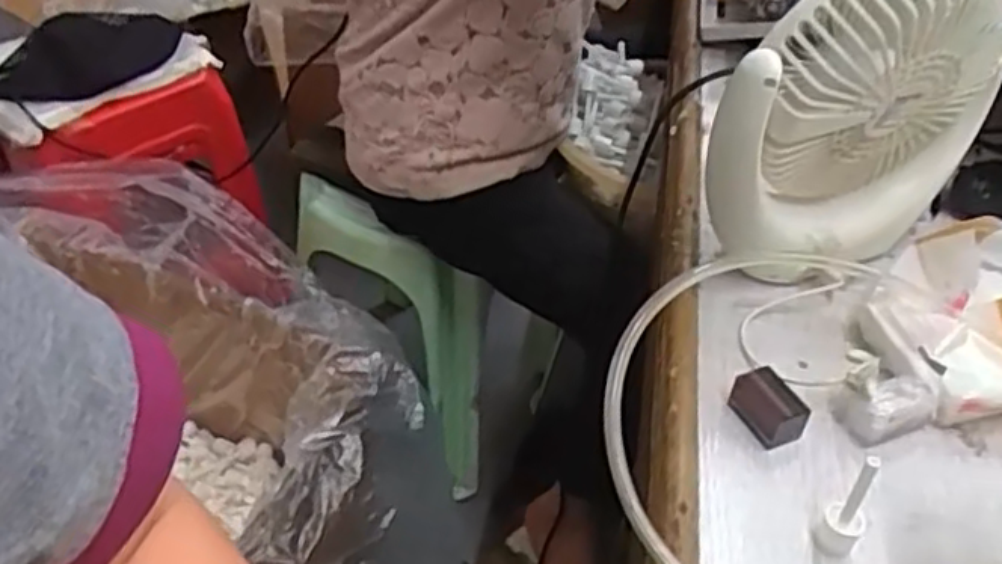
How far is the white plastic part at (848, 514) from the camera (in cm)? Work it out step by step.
Edges: (881, 461), (818, 548)
Real span ≈ 5.1 cm
Span in the image = √((881 - 818)² + (548 - 461)²) = 107 px
Focal length ≈ 900 px
Depth = focal length × real span / span in the image = 900 × 5.1 / 107 = 42.9 cm
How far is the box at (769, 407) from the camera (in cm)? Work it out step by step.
Edges: (740, 374), (796, 440)
Real span ≈ 4.8 cm
Span in the image = √((796 - 740)² + (440 - 374)²) = 87 px
Depth = focal length × real span / span in the image = 900 × 4.8 / 87 = 49.7 cm
